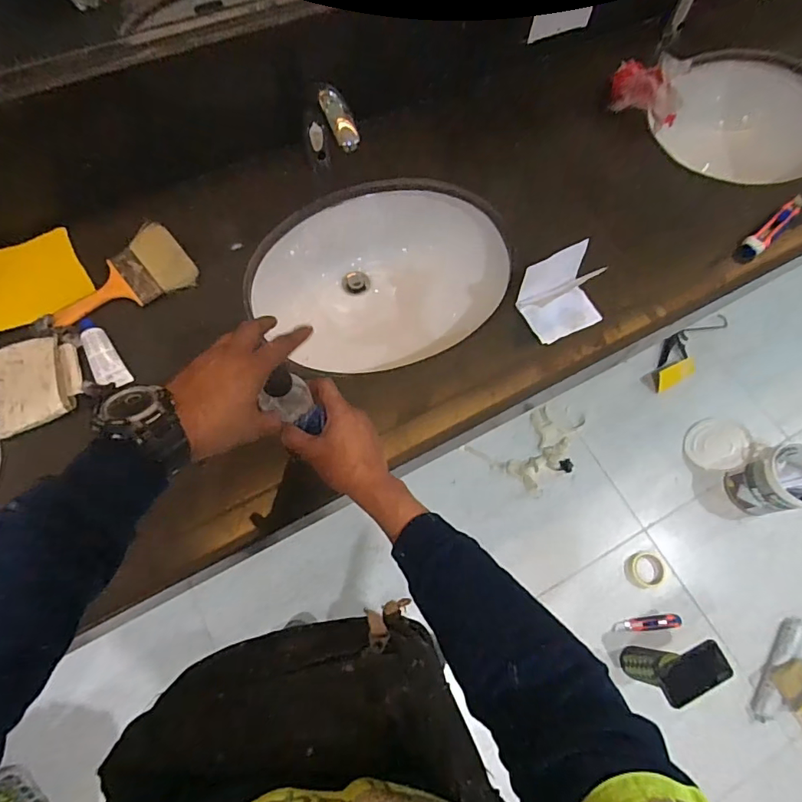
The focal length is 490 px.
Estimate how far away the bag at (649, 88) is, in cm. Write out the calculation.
Edge pixels: (674, 57), (655, 131)
Physical span ~ 13.1 cm
Apparent span = sqrt((674 - 655)**2 + (131 - 57)**2) = 76 px
Distance = focal length * physical span / apparent span = 490 * 13.1 / 76 = 84.5 cm
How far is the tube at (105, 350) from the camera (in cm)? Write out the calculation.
Edge pixels: (79, 323), (119, 387)
Physical span ~ 10.5 cm
Apparent span = sqrt((119 - 79)**2 + (387 - 323)**2) = 75 px
Distance = focal length * physical span / apparent span = 490 * 10.5 / 75 = 68.6 cm
